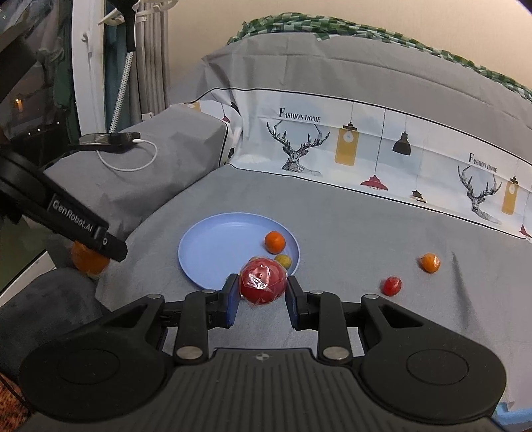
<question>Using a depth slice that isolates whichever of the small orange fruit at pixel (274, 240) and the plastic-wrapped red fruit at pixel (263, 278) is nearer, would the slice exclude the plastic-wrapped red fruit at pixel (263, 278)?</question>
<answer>No</answer>
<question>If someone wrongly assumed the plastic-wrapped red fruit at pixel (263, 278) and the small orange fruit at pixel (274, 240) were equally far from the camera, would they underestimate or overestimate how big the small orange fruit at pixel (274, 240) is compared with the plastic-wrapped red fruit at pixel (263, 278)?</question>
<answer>Underestimate</answer>
